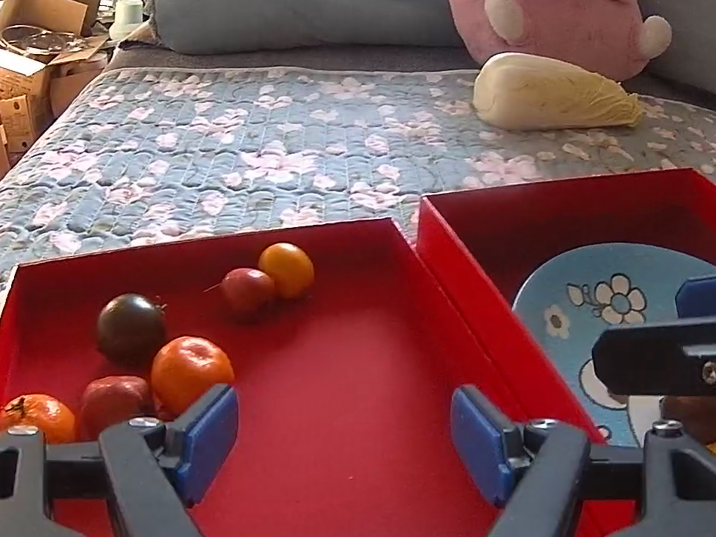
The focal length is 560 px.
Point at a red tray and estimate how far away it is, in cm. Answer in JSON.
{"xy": [343, 456], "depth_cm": 24.1}
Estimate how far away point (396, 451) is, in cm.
24.4
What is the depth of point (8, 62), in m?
1.468
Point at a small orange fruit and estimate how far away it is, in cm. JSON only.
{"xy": [281, 262], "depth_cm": 32.0}
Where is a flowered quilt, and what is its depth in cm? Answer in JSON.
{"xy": [158, 155], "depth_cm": 48.1}
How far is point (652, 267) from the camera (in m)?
0.324
